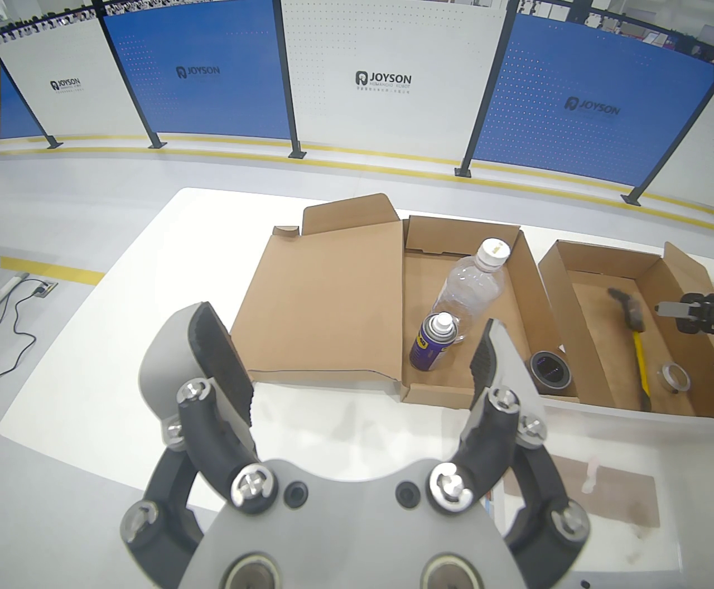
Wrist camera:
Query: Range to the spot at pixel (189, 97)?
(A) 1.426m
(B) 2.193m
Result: (B) 2.193m
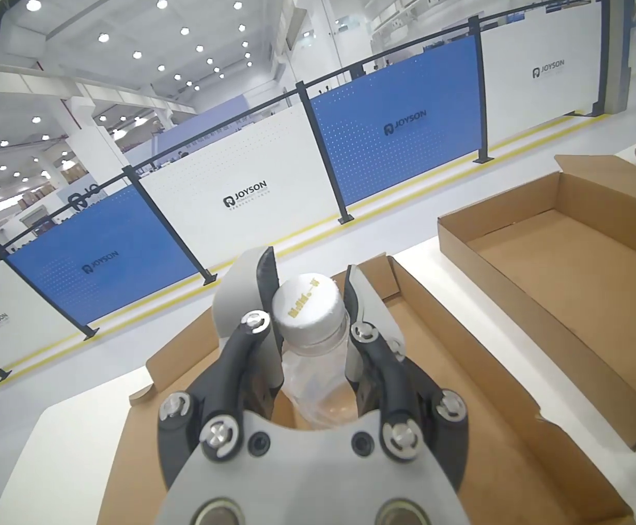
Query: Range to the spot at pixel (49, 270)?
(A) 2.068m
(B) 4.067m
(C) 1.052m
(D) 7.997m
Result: (A) 2.068m
